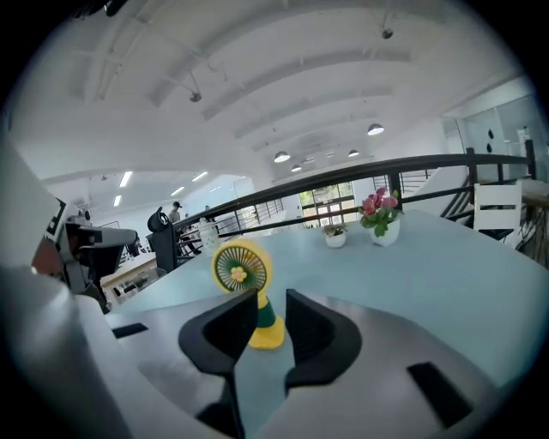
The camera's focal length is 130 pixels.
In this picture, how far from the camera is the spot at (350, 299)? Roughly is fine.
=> The camera is 8 inches from the spot at (350, 299).
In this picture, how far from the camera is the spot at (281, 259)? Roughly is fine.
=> The camera is 16 inches from the spot at (281, 259).
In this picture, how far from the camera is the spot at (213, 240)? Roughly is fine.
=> The camera is 23 inches from the spot at (213, 240).
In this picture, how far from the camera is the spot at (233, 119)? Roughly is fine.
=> The camera is 117 inches from the spot at (233, 119).
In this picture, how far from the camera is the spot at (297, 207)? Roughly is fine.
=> The camera is 246 inches from the spot at (297, 207).
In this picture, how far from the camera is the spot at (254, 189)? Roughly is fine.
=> The camera is 201 inches from the spot at (254, 189).
